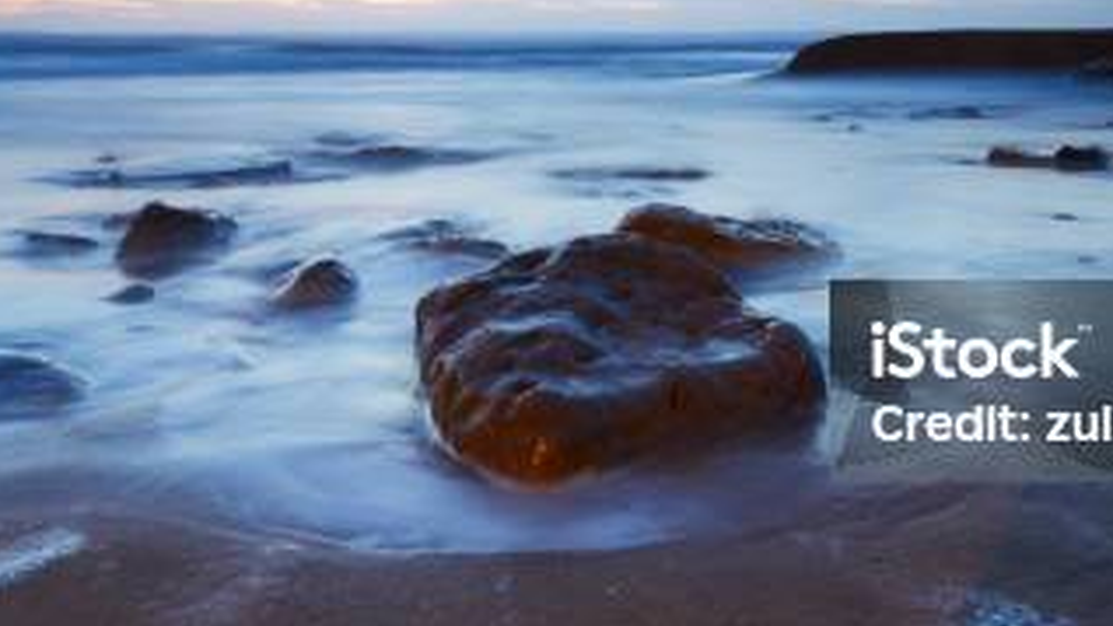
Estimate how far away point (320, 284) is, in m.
4.559
